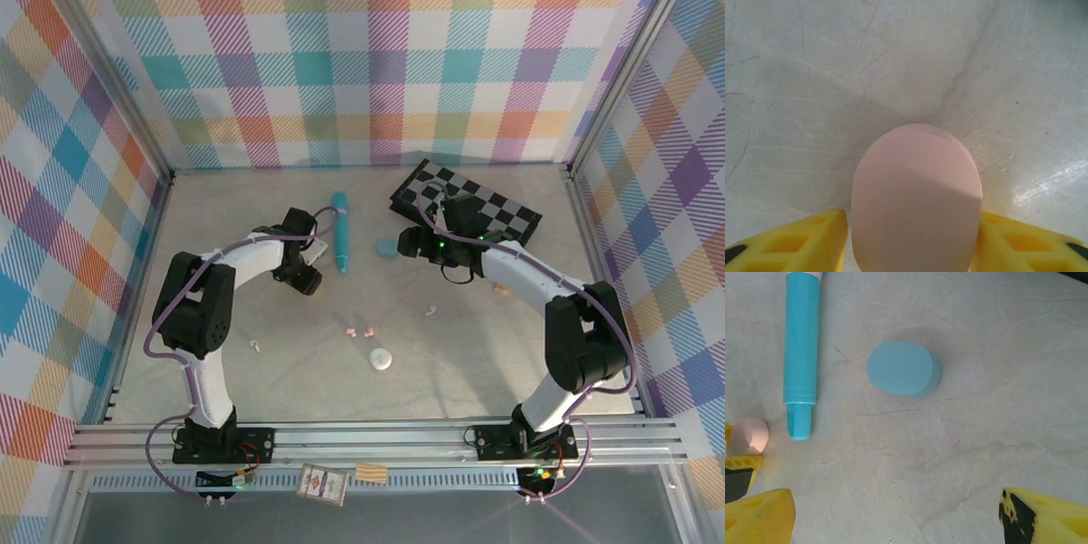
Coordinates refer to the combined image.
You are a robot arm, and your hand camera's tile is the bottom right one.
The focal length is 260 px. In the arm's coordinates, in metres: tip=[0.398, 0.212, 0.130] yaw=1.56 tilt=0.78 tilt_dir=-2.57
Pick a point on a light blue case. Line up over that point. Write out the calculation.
Light blue case: at (904, 368)
Spot straight below the gripper: (971, 473)
Offset right in the image ≈ -0.040 m
Offset up in the image ≈ 0.079 m
Image right, in the arm's axes = (cos(yaw), sin(yaw)) = (cos(1.56), sin(1.56)) = (0.011, 1.000)
Image up, in the arm's axes = (-sin(yaw), cos(yaw)) = (-1.000, 0.011)
Move = offset right * image right + offset up * image up = -0.040 * (0.011, 1.000) + 0.079 * (-1.000, 0.011) = (-0.079, -0.039) m
New position = tip + move = (0.398, 0.212) + (-0.079, -0.039) = (0.319, 0.173) m
Length of the move = sqrt((-0.079)^2 + (-0.039)^2) = 0.088 m
Already lined up (within 0.02 m)? 0.088 >= 0.02, so no
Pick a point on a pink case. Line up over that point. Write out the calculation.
Pink case: at (751, 435)
Spot straight below the gripper: (971, 473)
Offset right in the image ≈ -0.239 m
Offset up in the image ≈ 0.034 m
Image right, in the arm's axes = (cos(yaw), sin(yaw)) = (cos(1.56), sin(1.56)) = (0.011, 1.000)
Image up, in the arm's axes = (-sin(yaw), cos(yaw)) = (-1.000, 0.011)
Move = offset right * image right + offset up * image up = -0.239 * (0.011, 1.000) + 0.034 * (-1.000, 0.011) = (-0.037, -0.239) m
New position = tip + move = (0.398, 0.212) + (-0.037, -0.239) = (0.361, -0.027) m
Length of the move = sqrt((-0.037)^2 + (-0.239)^2) = 0.242 m
Already lined up (within 0.02 m)? 0.242 >= 0.02, so no
